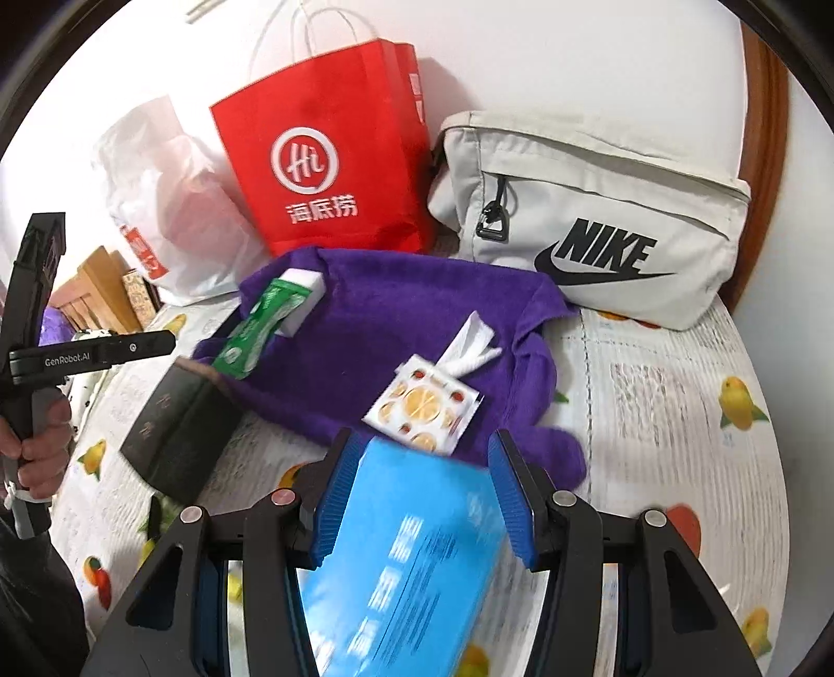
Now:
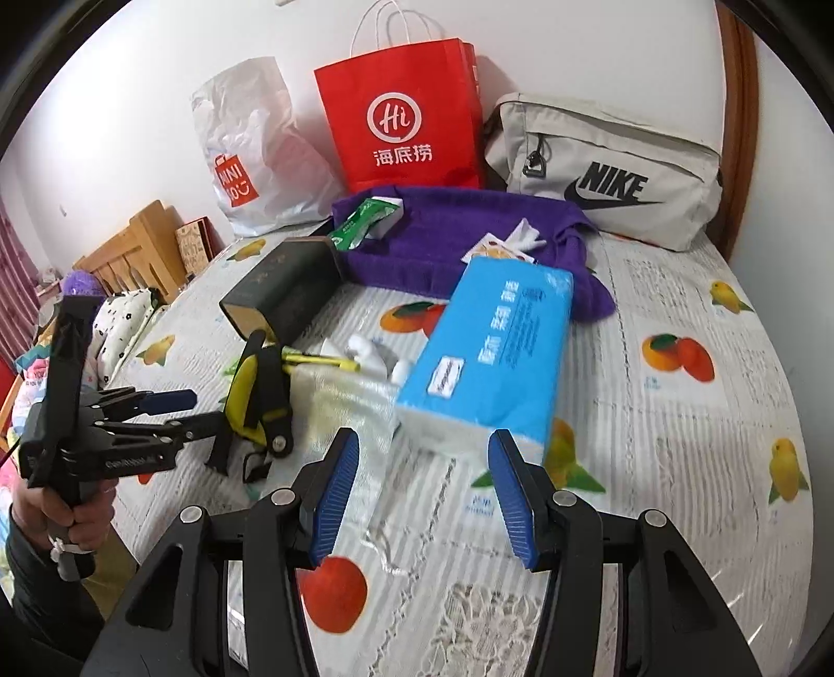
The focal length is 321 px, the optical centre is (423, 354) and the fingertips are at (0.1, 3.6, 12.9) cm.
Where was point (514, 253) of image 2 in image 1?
[447, 389]
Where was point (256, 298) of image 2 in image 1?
[142, 460]
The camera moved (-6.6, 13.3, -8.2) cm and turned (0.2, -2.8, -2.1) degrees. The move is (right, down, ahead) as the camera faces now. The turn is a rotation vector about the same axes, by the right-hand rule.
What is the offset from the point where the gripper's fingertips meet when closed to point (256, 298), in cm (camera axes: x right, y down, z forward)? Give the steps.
Same point in image 1: (142, 460)
Lens distortion: too large to triangulate
Depth ≈ 26.4 cm
Right of the camera ≈ -15.5 cm
Down from the camera ≈ -5.2 cm
Offset = (right, down, depth) - fingertips = (-15.5, -5.2, 26.4) - (0.1, 3.6, 12.9) = (-15.6, -8.8, 13.5) cm
Between the fingers? no
